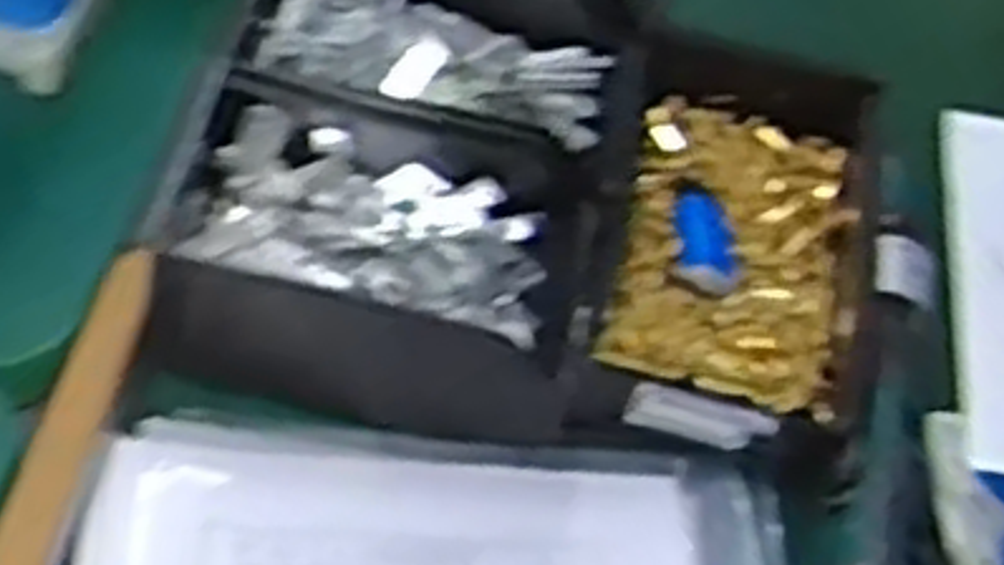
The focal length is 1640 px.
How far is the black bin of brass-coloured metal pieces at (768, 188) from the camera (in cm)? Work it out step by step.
Edges: (784, 55), (707, 445)
Actual span ≈ 16.2 cm
Span in the image = sqrt((784 - 707)^2 + (445 - 55)^2) = 398 px
Distance from the camera = focal length * actual span / span in the image = 1640 * 16.2 / 398 = 66.8 cm
